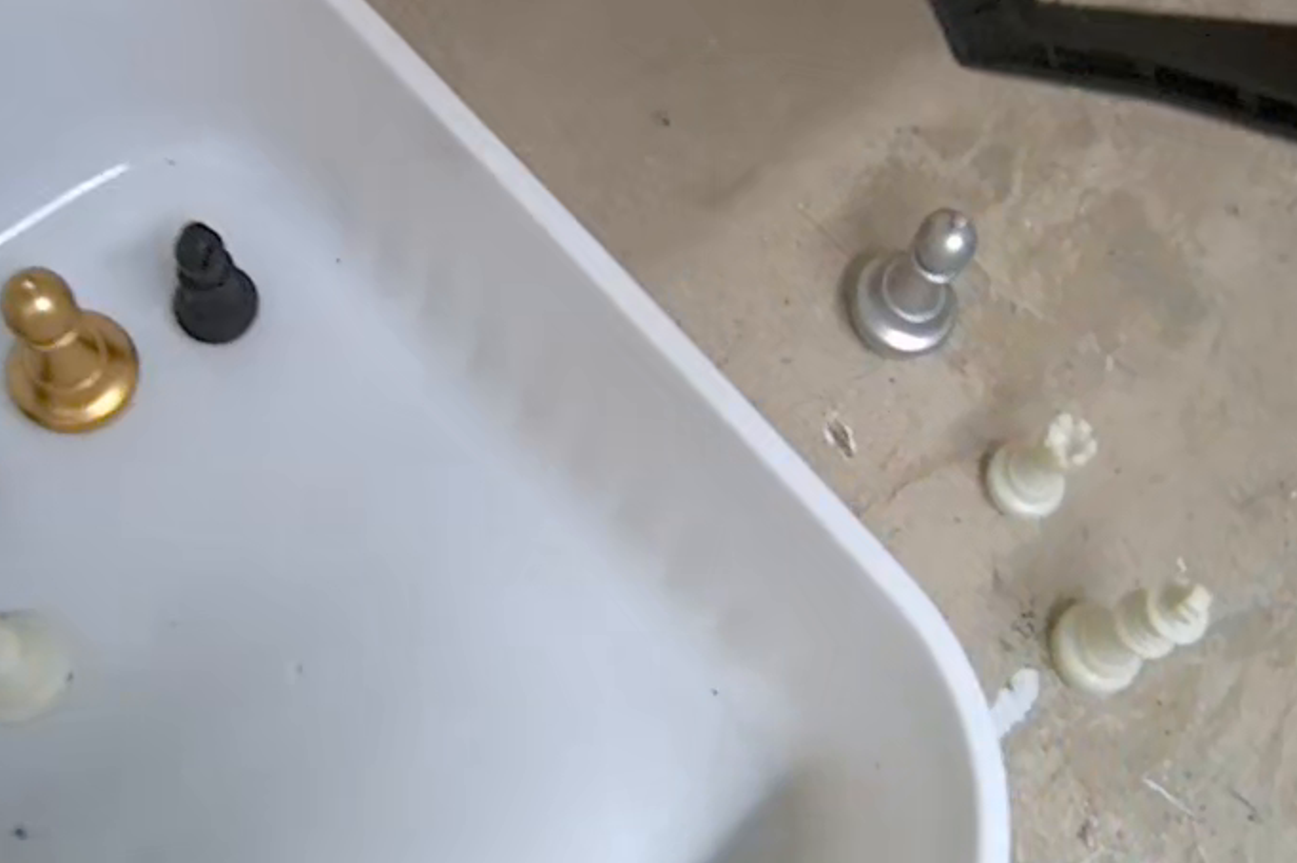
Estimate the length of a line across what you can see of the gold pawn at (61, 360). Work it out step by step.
Actual size ≈ 3.1 cm
Opposite edges: (0, 311), (121, 409)
Size in the image = √((121 - 0)² + (409 - 311)²) = 156 px
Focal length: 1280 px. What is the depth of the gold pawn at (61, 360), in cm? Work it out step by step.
Depth = focal length · actual size / size in the image = 1280 · 3.1 / 156 = 25.4 cm
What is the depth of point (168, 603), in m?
0.258
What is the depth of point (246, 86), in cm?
26.9
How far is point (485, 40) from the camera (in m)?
0.316
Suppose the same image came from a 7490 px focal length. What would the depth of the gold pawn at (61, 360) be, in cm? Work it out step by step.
Depth = focal length · actual size / size in the image = 7490 · 3.1 / 156 = 148.8 cm
